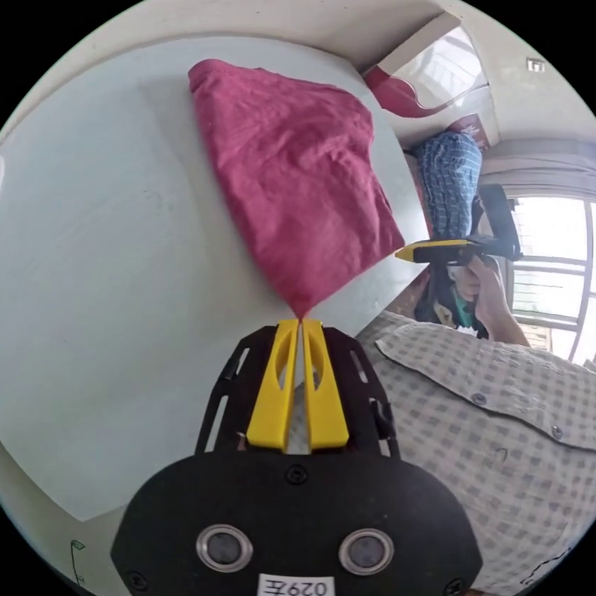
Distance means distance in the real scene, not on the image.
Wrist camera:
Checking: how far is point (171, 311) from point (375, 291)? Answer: 0.279 m
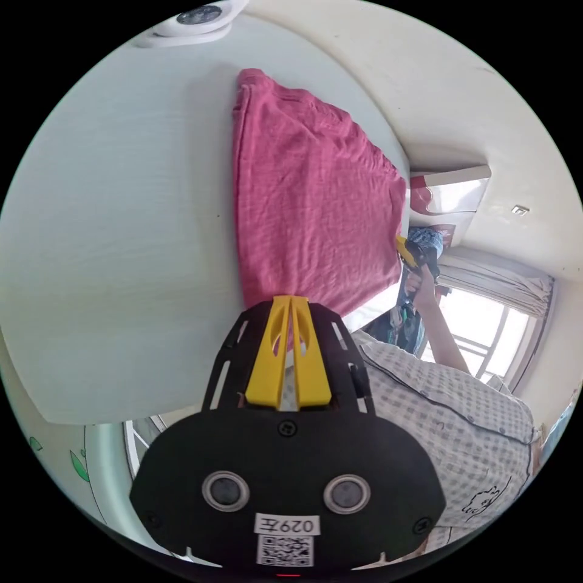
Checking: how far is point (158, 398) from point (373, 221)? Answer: 0.472 m
